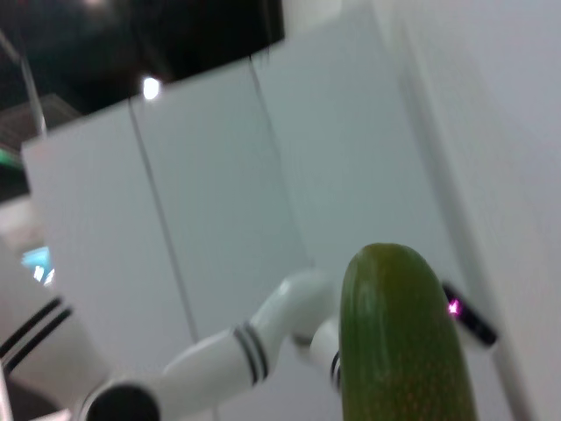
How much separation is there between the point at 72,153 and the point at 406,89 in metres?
0.95

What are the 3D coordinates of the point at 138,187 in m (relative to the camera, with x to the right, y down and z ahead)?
(-0.421, -0.071, 1.519)

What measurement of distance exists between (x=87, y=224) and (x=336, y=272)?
716mm

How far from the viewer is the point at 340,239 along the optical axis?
1.42m

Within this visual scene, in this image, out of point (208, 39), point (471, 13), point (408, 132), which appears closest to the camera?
point (471, 13)

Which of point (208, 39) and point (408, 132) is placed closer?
point (408, 132)

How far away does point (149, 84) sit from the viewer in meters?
4.22

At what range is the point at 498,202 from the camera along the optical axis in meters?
1.01

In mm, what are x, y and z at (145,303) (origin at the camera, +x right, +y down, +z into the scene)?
(-396, 255, 1494)

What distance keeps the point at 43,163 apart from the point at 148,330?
1.853ft

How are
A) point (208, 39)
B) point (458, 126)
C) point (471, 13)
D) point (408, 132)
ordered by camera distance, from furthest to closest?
point (208, 39), point (408, 132), point (458, 126), point (471, 13)

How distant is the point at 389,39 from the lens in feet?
4.59

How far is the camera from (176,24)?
3880 millimetres

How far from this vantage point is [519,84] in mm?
802

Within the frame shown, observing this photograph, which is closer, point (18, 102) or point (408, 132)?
point (408, 132)

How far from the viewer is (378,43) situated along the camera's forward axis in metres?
1.40

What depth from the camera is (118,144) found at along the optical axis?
1532 mm

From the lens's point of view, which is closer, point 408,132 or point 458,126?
point 458,126

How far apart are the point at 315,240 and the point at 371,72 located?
0.47 metres

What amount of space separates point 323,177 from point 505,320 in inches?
22.38

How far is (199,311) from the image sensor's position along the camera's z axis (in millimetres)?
1500

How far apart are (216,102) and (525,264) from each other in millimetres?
944

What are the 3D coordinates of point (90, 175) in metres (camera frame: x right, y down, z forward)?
(-0.559, -0.104, 1.527)
